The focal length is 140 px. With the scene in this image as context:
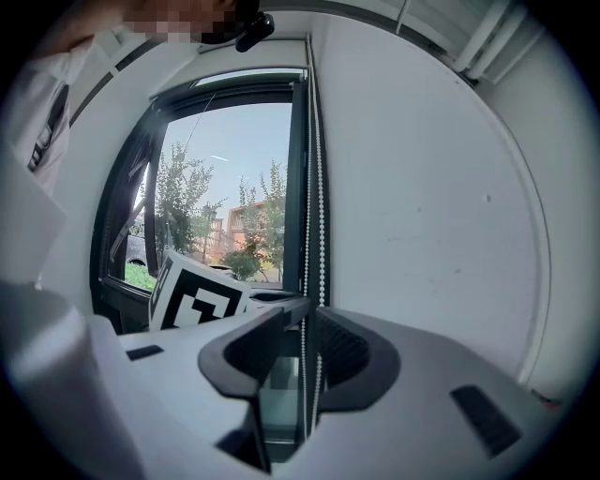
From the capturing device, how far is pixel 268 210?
47.2 cm

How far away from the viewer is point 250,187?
18.43 inches

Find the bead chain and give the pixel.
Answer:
[321,188]

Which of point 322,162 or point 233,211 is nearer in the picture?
point 322,162

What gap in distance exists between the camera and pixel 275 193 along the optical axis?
46.8 centimetres

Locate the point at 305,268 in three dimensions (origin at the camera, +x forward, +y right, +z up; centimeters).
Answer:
(26.1, 0.8, -5.8)

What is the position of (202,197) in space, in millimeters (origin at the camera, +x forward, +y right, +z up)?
(466, -377, 153)

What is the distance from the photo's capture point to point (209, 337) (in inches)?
2.05

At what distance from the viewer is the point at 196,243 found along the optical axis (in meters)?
0.474

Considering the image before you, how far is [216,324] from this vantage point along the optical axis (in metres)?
0.064

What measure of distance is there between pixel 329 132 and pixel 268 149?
0.949 feet

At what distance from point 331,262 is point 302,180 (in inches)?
7.34

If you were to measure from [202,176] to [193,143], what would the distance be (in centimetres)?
17.8

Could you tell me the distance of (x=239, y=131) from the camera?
1.494ft

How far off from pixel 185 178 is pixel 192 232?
226mm

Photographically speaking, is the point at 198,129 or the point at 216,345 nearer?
the point at 216,345

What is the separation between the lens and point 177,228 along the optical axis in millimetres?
469

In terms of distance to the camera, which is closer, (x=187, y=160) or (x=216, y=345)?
(x=216, y=345)
